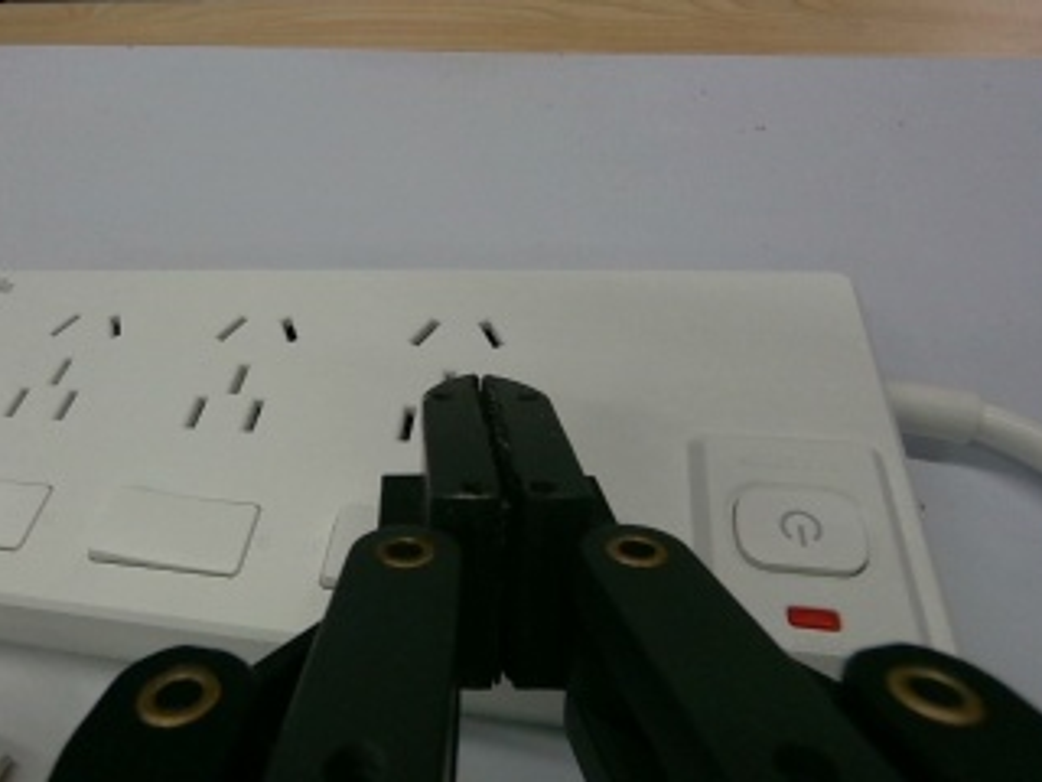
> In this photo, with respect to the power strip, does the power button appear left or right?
Right
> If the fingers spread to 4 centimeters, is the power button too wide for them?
No
